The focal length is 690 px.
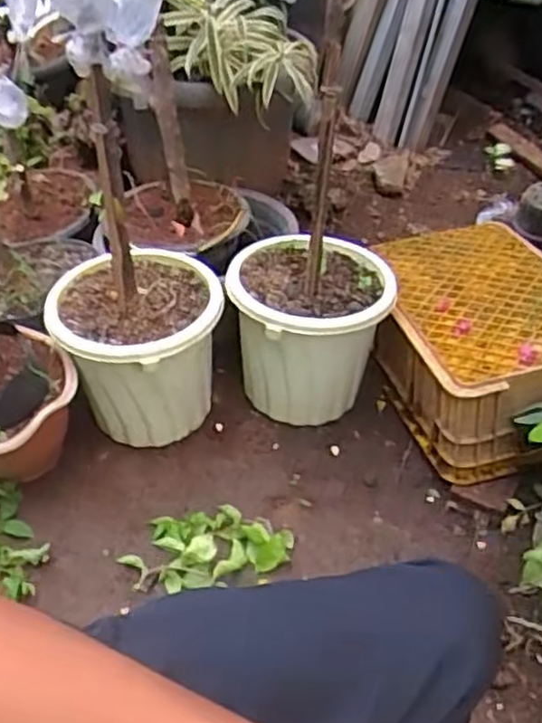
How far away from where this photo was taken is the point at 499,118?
2087mm

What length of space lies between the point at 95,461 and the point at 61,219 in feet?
1.770

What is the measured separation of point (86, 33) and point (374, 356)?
2.382ft

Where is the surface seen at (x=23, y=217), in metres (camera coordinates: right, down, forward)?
(-0.501, -0.290, 1.395)

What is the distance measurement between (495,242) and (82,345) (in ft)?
2.558

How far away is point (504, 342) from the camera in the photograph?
1.050 meters

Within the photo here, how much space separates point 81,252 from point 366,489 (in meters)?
0.661

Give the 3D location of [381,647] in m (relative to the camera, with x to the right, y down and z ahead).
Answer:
(0.067, 0.173, 0.413)

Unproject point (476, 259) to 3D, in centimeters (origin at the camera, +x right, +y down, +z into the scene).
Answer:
(37.1, -18.4, 125.9)

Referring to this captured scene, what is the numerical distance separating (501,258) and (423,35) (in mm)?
1045

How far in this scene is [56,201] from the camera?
1.407 meters

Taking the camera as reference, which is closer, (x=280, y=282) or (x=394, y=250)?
(x=280, y=282)

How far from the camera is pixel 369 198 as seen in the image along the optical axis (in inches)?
70.73

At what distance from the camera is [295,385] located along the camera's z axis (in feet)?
3.828

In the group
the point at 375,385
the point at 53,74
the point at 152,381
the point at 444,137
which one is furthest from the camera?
the point at 444,137

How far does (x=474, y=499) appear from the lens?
3.467 ft

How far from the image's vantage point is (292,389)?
3.840ft

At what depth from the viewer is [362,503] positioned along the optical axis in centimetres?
108.7

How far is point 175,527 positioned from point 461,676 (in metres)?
0.640

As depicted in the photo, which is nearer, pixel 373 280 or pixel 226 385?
pixel 373 280

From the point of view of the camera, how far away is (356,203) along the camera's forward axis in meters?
1.790

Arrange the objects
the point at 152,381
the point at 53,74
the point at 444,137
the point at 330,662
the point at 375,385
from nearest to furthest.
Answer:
the point at 330,662 < the point at 152,381 < the point at 375,385 < the point at 53,74 < the point at 444,137

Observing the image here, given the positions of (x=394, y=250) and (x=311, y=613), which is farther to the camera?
(x=394, y=250)
